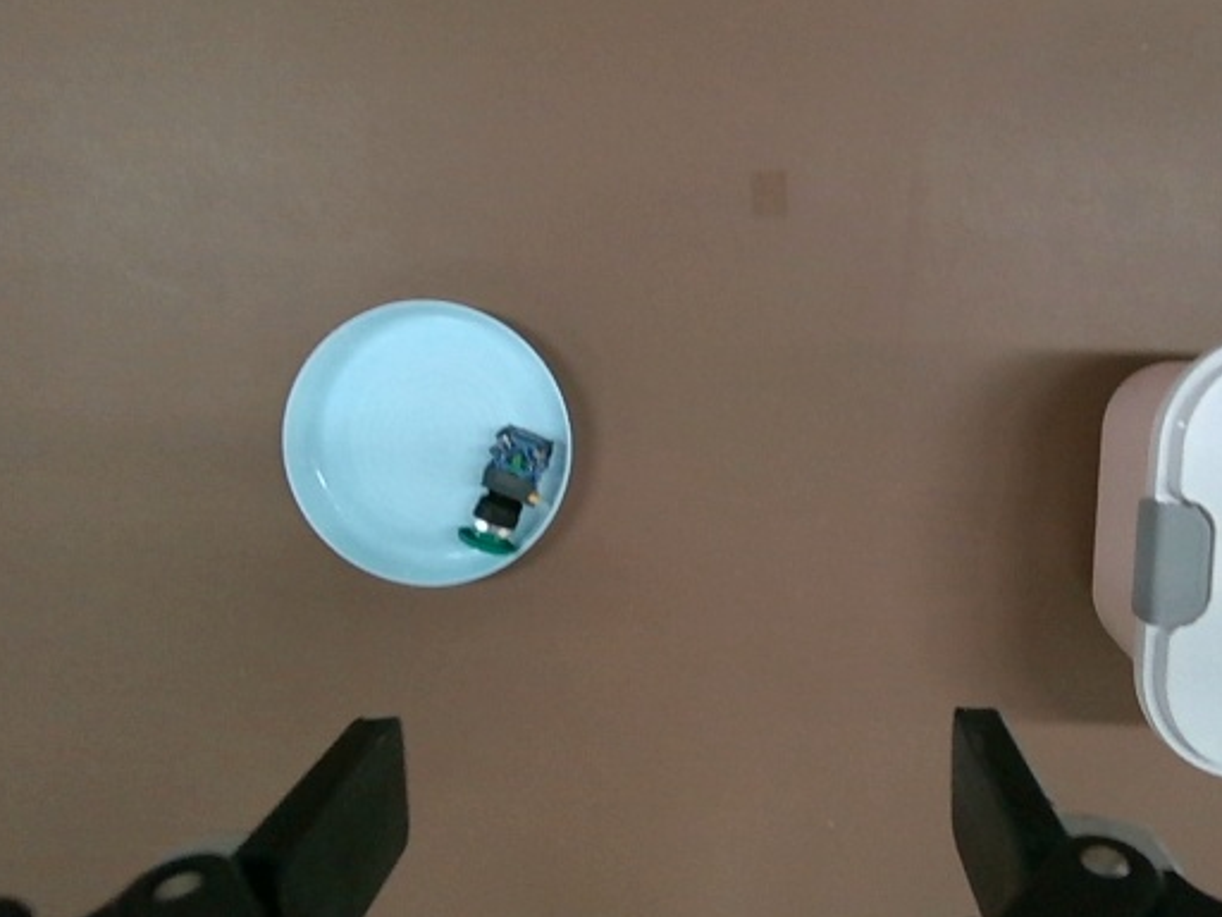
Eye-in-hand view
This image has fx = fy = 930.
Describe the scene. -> A light blue plate sits on a plain brown surface with a small green, black and blue electrical-looking part on it. At the right edge is part of a pink container with a white lid and a grey clasp. Two dark gripper fingers reach in from the bottom.
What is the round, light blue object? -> It is a plate.
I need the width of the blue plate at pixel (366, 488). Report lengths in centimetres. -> about 18.8 cm
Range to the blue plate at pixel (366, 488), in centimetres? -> about 61.1 cm
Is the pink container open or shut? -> Shut
